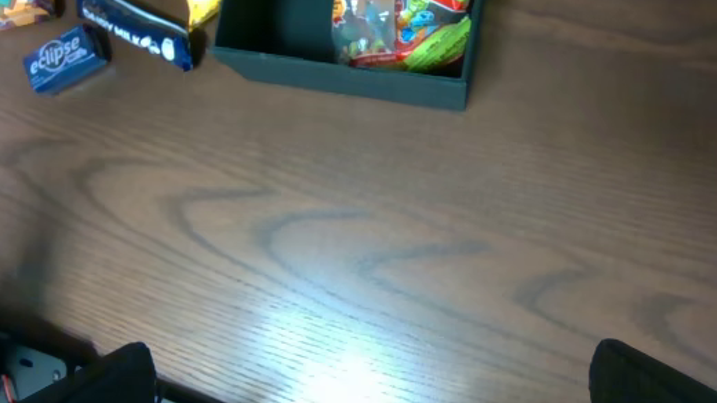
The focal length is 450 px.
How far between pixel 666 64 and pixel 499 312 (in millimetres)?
242

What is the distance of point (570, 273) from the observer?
36.0 cm

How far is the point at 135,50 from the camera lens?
45.2 cm

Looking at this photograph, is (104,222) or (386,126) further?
(104,222)

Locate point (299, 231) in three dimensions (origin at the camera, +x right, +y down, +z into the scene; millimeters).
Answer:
(-53, 27, 407)

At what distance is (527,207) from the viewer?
370mm

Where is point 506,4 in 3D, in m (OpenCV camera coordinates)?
(0.127, -0.168, 0.384)

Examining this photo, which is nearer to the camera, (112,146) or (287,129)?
(287,129)

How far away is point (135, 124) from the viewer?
1.467ft

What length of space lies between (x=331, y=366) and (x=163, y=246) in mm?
198

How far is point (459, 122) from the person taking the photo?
385 mm

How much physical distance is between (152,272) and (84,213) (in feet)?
0.318

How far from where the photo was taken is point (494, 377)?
366mm

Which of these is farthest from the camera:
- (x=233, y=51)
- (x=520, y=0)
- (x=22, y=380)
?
(x=22, y=380)

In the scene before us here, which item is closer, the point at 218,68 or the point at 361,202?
the point at 361,202

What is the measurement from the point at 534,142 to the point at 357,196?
15.6cm

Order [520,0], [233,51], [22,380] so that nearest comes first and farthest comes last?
[233,51] < [520,0] < [22,380]

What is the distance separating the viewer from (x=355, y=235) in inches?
15.63

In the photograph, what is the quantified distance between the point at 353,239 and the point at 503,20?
22.9 cm

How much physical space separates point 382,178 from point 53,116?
35.2cm

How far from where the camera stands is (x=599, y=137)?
1.188 feet

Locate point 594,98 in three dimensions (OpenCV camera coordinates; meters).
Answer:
(0.195, -0.084, 0.365)

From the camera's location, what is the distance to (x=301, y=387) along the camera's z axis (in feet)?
1.305
